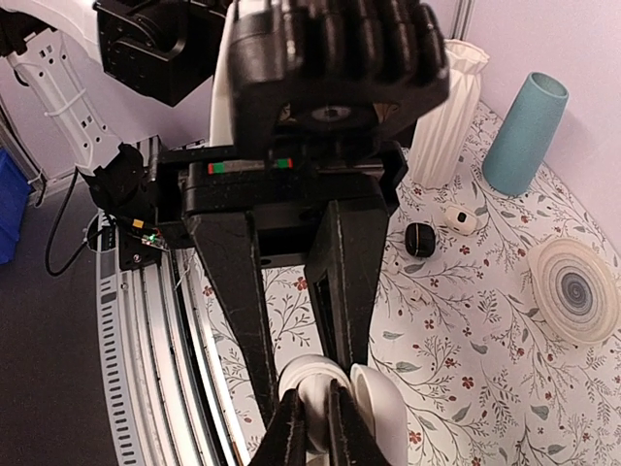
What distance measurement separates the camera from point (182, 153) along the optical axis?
10.9 centimetres

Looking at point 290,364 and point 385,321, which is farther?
point 385,321

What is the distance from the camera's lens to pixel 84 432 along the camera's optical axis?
309 millimetres

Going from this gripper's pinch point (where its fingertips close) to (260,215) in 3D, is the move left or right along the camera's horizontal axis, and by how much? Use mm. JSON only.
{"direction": "left", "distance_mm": 19}

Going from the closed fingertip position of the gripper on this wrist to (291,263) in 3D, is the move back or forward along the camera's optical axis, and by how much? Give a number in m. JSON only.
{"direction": "forward", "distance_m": 0.063}

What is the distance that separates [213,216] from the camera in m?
0.101

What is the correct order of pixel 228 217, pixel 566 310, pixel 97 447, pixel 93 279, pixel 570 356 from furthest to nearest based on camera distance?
pixel 93 279 > pixel 566 310 > pixel 570 356 > pixel 97 447 > pixel 228 217

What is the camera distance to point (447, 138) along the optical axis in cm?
43.7

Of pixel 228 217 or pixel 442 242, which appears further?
pixel 442 242

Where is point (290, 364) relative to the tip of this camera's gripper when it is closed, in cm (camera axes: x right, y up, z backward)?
(-0.8, 0.9, -0.9)

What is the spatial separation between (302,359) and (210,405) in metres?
0.318

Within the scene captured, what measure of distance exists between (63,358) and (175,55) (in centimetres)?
45.6

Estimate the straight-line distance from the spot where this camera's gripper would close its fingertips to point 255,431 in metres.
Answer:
0.302

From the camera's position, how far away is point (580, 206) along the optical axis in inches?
20.09

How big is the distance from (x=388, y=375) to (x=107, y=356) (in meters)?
0.373

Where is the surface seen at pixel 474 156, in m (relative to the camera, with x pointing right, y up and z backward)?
(0.318, 0.145, -0.582)

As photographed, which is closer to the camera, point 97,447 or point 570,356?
point 97,447

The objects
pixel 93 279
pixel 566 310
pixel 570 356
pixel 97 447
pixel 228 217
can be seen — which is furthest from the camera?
pixel 93 279

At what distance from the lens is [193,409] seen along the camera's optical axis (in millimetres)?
341

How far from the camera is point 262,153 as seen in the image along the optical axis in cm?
7.6

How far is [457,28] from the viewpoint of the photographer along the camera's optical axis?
2.121 ft

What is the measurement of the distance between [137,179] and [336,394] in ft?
1.437

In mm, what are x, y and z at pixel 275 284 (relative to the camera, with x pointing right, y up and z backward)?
(-49, -72, -439)

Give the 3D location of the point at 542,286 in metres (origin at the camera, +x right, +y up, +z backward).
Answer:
(0.347, -0.084, -0.410)

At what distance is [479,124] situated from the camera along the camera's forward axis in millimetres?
643

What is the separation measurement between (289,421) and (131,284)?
44.7 cm

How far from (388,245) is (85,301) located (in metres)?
0.468
